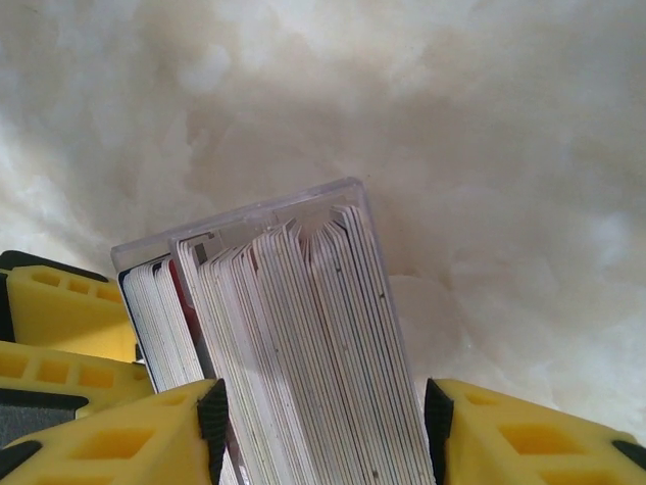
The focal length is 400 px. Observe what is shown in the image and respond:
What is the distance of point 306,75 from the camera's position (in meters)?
0.149

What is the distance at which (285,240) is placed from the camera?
94mm

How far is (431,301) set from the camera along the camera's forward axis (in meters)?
0.149

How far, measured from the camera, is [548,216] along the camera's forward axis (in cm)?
13.0

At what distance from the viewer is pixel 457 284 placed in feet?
0.473

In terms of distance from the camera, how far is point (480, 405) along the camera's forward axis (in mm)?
75

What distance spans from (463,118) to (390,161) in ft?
0.092

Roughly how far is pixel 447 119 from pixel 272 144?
0.066 meters

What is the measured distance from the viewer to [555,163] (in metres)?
0.126

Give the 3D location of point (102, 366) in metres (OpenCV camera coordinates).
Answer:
(-0.070, 0.039, 0.126)

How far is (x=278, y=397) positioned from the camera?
0.325 feet

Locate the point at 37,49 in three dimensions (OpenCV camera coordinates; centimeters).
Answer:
(-13.8, -9.3, 19.4)

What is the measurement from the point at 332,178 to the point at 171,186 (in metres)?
0.077

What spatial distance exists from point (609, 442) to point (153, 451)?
0.232 feet

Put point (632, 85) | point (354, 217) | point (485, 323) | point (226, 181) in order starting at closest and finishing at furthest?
point (354, 217) < point (632, 85) < point (485, 323) < point (226, 181)

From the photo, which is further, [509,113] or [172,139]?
[172,139]

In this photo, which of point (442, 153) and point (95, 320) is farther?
point (95, 320)

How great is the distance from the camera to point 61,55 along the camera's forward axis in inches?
7.44

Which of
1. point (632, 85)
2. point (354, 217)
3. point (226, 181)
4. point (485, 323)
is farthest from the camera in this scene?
point (226, 181)

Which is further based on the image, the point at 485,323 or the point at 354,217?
the point at 485,323

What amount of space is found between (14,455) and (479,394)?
3.17 inches

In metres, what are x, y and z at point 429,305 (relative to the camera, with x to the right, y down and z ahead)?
(0.040, 0.024, 0.149)

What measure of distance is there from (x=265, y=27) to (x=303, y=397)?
5.18 inches
